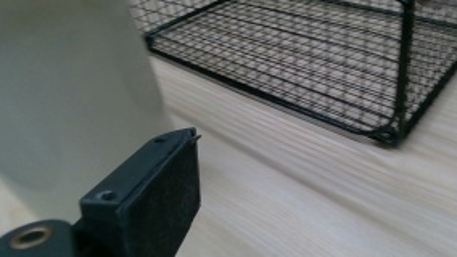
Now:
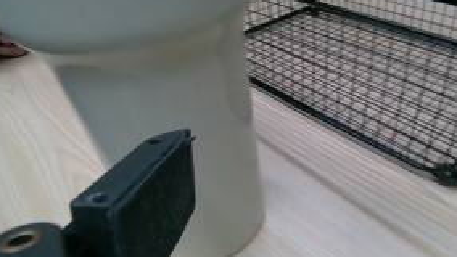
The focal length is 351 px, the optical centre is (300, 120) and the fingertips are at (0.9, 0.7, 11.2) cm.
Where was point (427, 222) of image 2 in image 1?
[366, 186]
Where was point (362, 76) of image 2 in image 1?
[295, 46]
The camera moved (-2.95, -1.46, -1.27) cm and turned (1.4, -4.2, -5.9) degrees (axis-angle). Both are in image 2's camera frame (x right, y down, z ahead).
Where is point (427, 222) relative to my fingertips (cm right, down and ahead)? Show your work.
Same point in image 1: (366, 186)
Lens distortion: small
With the camera's turn undone = (366, 186) rotated by (-1.4, 4.2, 5.9) degrees = (386, 204)
Disparity in x = 386 - 427 = -41 px
Pixels from centre = 386 - 300 = 86 px
Depth = (focal length * move right - pixels from centre * move ahead) / disparity = (351 * (-2.95) - 86 * (-1.27)) / (-41) = (-1035.45 - (-109.22)) / (-41) = -926.23 / (-41) = 22.6 cm
Right of the camera = (x - centre x) * depth / focal length = (427 - 300) * 22.6 / 351 = 8.2 cm
Down from the camera = (y - centre y) * depth / focal length = (222 - 120) * 22.6 / 351 = 6.6 cm
From the fingertips = (right, down, depth) - fingertips = (8.2, 6.6, 22.6) - (0.9, 0.7, 11.2) = (7.3, 5.9, 11.4) cm
If I closed now, would that point be between the fingertips? no
